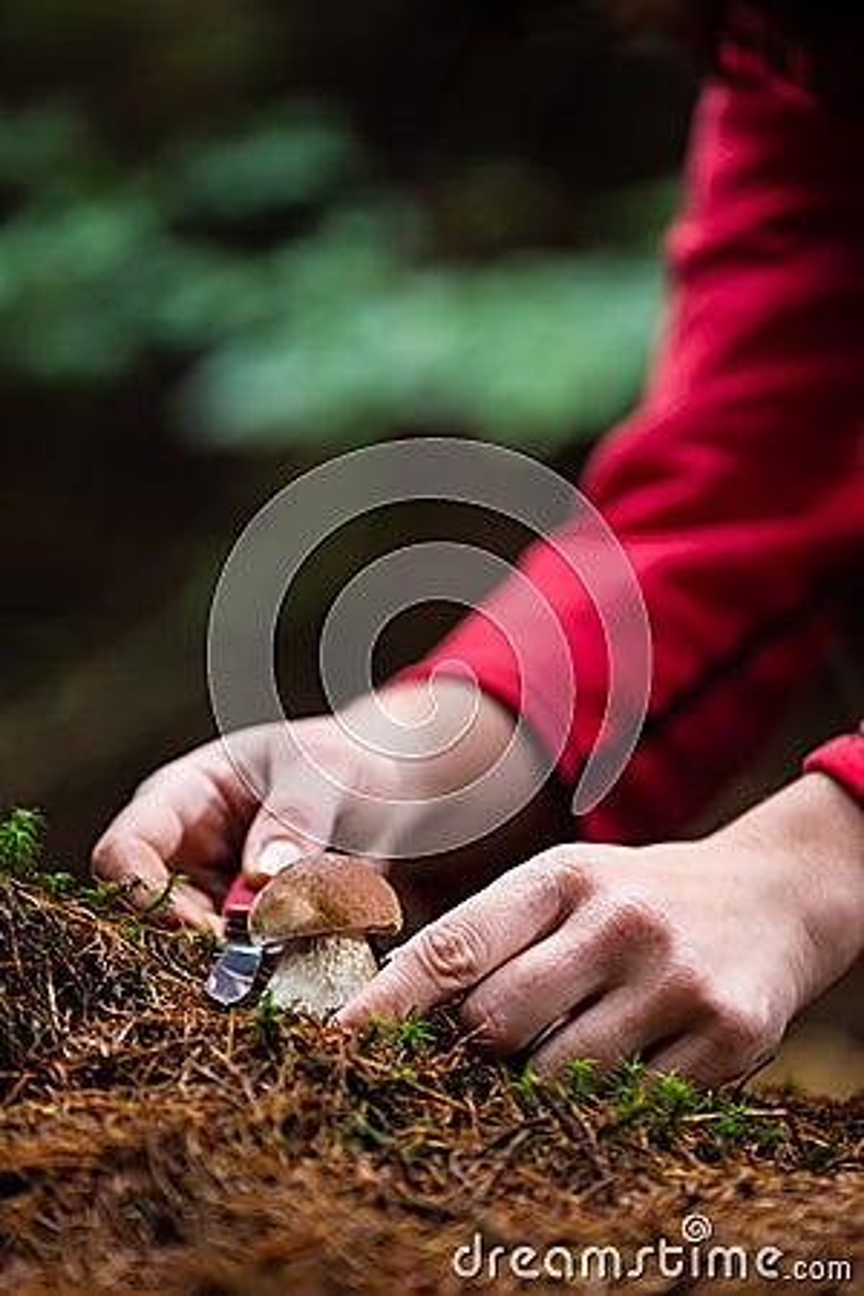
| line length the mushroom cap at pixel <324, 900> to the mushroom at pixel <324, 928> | 0.4 inches |
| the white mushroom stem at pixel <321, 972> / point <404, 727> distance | 6.0 inches |
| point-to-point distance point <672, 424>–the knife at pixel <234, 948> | 15.5 inches |
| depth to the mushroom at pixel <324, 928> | 31.3 inches |
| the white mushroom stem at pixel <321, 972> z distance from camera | 31.4 inches |
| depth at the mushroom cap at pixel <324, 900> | 31.4 inches |
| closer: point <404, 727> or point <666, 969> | point <666, 969> |
